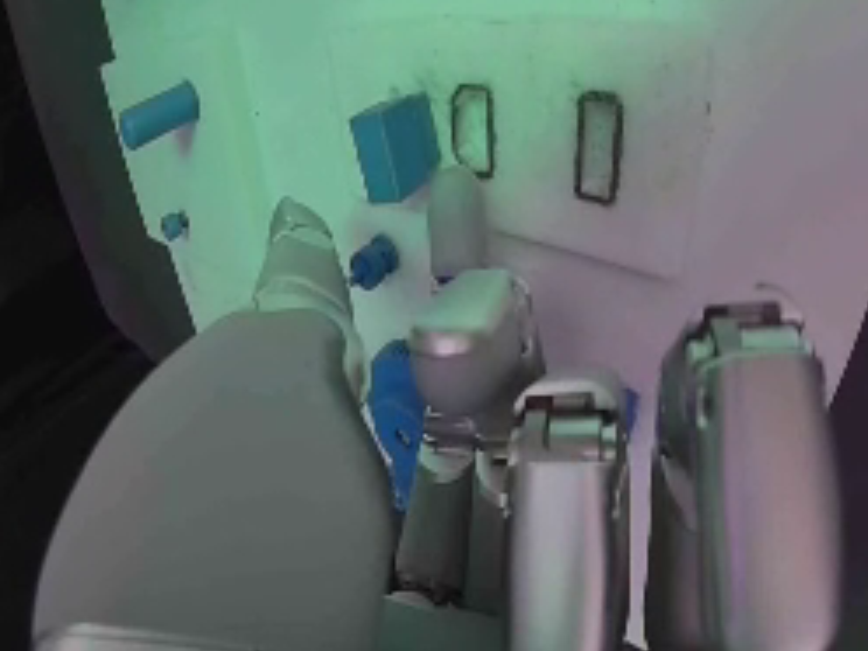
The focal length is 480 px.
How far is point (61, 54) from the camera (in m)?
0.34
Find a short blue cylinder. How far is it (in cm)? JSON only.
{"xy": [180, 106], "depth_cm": 20.7}
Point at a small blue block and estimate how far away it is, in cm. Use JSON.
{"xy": [393, 141], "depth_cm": 13.8}
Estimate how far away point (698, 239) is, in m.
0.11
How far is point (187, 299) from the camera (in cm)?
35.9
